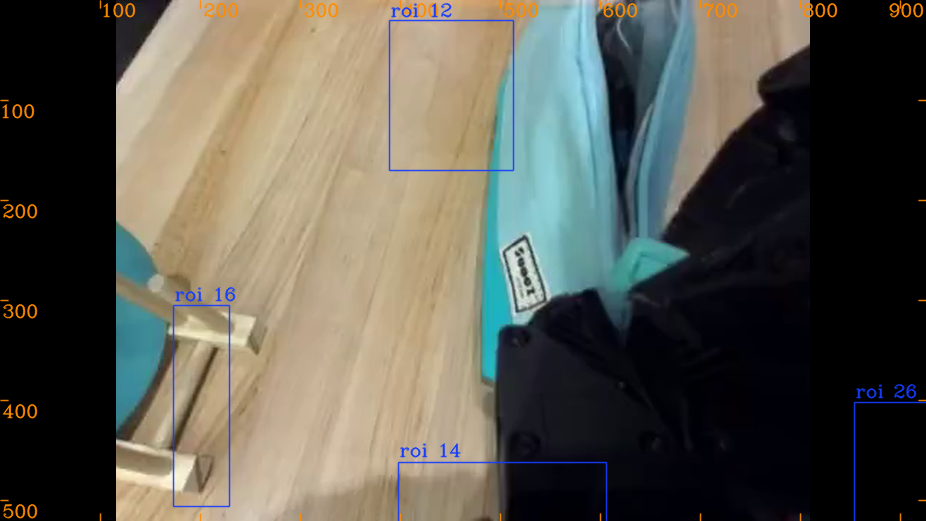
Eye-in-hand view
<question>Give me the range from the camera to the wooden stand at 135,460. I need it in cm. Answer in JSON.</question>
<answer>{"answer_cm": 21.8}</answer>
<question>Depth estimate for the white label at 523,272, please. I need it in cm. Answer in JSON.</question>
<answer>{"answer_cm": 18.8}</answer>
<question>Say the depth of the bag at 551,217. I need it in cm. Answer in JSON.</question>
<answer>{"answer_cm": 17.8}</answer>
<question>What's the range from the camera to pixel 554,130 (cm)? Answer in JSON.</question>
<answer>{"answer_cm": 18.6}</answer>
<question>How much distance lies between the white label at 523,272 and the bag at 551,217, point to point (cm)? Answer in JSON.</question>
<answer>{"answer_cm": 2.3}</answer>
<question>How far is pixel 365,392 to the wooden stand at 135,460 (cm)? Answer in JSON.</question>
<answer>{"answer_cm": 9.6}</answer>
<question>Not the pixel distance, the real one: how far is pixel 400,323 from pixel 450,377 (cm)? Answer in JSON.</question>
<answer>{"answer_cm": 4.0}</answer>
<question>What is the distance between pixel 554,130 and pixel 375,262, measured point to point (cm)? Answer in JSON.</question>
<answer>{"answer_cm": 14.6}</answer>
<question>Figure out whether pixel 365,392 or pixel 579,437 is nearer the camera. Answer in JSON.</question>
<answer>{"answer": "pixel 579,437"}</answer>
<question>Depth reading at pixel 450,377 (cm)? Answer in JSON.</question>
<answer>{"answer_cm": 26.4}</answer>
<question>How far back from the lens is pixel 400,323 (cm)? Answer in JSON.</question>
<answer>{"answer_cm": 28.0}</answer>
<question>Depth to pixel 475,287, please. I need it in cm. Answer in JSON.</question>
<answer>{"answer_cm": 28.6}</answer>
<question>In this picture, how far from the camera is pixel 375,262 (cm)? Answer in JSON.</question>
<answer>{"answer_cm": 29.8}</answer>
